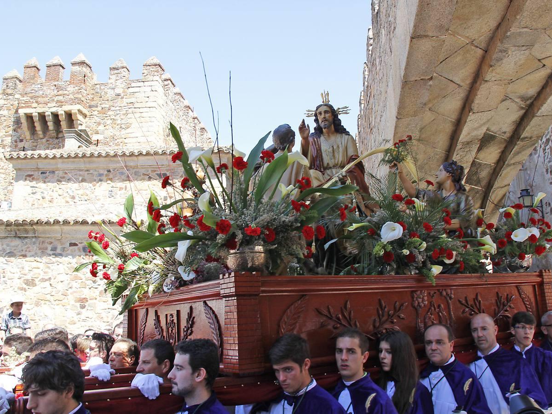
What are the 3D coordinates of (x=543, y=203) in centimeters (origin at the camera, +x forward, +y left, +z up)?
(1162, -591, 8)

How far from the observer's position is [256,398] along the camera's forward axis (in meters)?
2.42

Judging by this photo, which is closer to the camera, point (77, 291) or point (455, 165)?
point (455, 165)

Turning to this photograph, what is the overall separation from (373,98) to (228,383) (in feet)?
25.0

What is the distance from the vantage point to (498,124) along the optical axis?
23.3 ft

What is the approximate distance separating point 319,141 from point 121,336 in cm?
249

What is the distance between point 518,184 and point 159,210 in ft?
39.3

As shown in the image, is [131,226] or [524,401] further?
[131,226]

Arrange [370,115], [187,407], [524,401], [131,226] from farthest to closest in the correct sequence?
[370,115]
[131,226]
[187,407]
[524,401]

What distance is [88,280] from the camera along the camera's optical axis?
1135 cm

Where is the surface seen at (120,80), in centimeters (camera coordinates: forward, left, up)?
(2056, 607, 492)

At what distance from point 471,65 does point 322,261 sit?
3612mm

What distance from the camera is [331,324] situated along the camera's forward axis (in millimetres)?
2777

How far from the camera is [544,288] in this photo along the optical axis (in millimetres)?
4252

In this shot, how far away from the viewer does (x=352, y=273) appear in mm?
3325

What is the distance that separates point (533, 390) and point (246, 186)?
2298 millimetres

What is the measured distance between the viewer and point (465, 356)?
3.45 metres

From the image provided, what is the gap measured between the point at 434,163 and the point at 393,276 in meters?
4.75

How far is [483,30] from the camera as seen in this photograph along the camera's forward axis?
17.7ft

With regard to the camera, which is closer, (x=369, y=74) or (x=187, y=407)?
(x=187, y=407)

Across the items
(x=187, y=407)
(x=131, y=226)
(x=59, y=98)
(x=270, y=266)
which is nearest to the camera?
(x=187, y=407)

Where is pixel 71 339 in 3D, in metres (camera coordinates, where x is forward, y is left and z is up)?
(5.17, 2.00, -1.30)

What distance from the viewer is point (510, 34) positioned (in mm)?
5201
